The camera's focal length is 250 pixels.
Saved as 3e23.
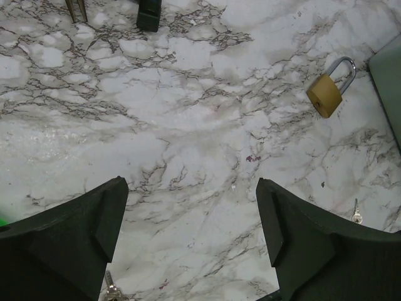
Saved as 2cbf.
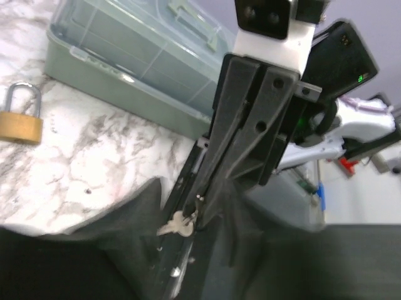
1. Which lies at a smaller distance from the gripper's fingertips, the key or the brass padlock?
key
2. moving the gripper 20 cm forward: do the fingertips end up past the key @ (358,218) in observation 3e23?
Yep
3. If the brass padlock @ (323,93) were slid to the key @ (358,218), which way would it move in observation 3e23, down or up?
down
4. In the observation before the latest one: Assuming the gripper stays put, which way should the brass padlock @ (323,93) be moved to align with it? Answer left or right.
left
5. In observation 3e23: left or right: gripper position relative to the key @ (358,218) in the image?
left
